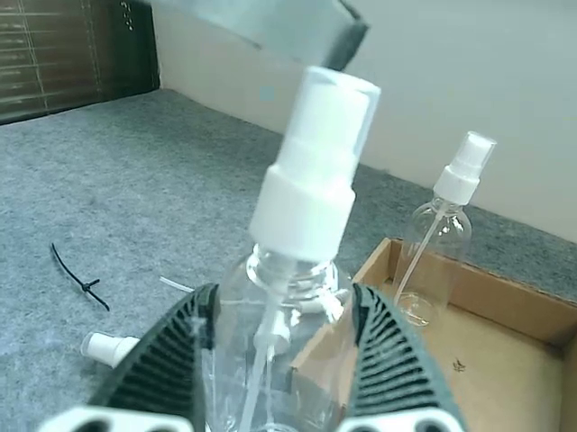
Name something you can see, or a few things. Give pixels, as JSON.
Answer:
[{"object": "clear bottle", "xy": [271, 315]}, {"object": "black zip tie", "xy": [83, 284]}]

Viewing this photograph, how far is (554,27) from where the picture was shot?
360 mm

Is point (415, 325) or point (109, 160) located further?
point (109, 160)

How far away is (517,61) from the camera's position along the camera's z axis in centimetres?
39.0

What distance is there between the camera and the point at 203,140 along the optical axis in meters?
0.567

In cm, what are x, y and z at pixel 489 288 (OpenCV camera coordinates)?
(14.3, 5.4, 30.7)

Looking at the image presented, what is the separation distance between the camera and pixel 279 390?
11.1 cm

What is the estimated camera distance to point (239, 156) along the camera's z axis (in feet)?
1.756

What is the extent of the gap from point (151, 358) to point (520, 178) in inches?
17.23

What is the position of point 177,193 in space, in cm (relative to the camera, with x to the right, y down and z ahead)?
(-13.4, -2.6, 44.9)

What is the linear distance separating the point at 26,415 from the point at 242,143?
40.4 cm

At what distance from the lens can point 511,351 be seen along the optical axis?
0.295 meters

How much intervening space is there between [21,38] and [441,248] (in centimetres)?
61.2

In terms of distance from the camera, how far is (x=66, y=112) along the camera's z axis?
61.9 cm

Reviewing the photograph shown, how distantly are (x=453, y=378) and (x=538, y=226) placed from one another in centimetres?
24.4

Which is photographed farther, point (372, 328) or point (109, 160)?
point (109, 160)

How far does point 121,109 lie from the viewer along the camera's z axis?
64.3cm

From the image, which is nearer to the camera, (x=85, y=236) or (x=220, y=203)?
(x=85, y=236)
